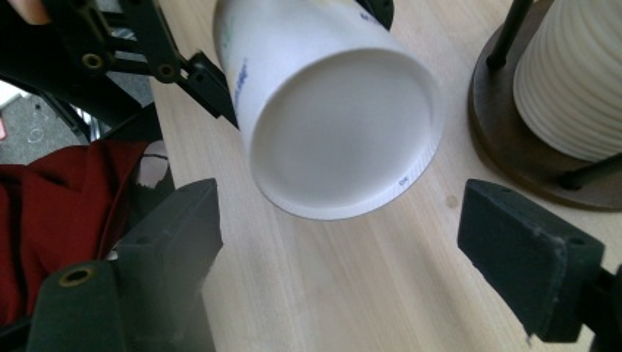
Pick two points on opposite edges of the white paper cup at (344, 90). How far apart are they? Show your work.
Physical size ≈ 4.8 cm
Opposite edges: (240, 121), (424, 68)
Size in pixels = √((424 − 240)² + (121 − 68)²) = 191 px
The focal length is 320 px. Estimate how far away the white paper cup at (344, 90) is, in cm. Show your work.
Depth = focal length × physical size / size in pixels = 320 × 4.8 / 191 = 8.0 cm
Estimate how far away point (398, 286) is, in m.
0.159
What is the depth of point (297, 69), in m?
0.070
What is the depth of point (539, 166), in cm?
14.0
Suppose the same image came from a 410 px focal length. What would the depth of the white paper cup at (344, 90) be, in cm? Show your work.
Depth = focal length × physical size / size in pixels = 410 × 4.8 / 191 = 10.3 cm
